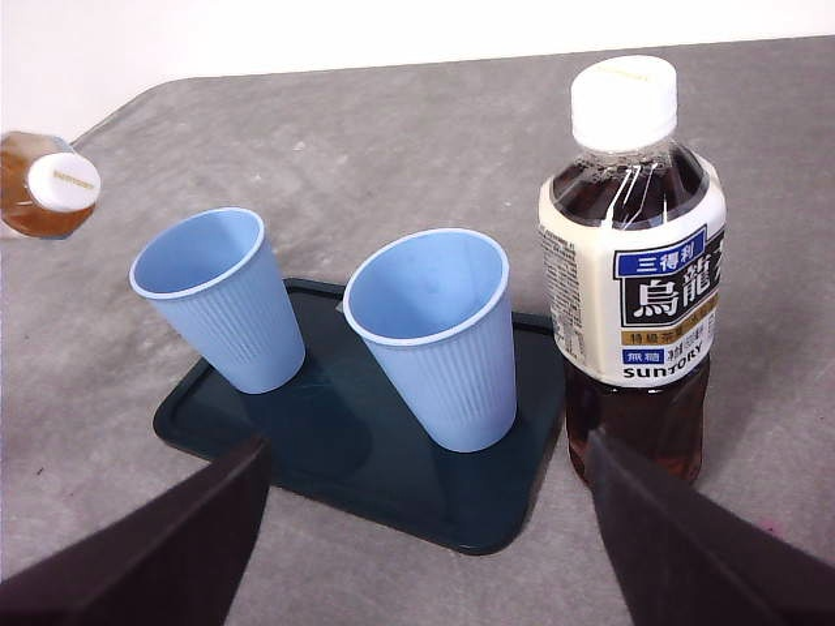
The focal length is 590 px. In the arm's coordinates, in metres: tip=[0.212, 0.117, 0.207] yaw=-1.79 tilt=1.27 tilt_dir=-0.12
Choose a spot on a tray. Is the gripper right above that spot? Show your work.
Tray: pixel (352, 449)
Going straight down, the gripper lands: below the picture
Offset right in the picture: about -0.097 m
Offset up in the picture: about 0.142 m
Picture right, in the arm's axes = (cos(yaw), sin(yaw)) = (cos(-1.79), sin(-1.79)) = (-0.217, -0.976)
Picture up, in the arm's axes = (-sin(yaw), cos(yaw)) = (0.976, -0.217)
Move = offset right * picture right + offset up * picture up = -0.097 * (-0.217, -0.976) + 0.142 * (0.976, -0.217) = (0.160, 0.064) m
New position = tip + move = (0.212, 0.117) + (0.160, 0.064) = (0.372, 0.181) m
Length of the move = sqrt(0.160^2 + 0.064^2) = 0.172 m
Lined up (within 0.02 m)? 0.172 >= 0.02, so no
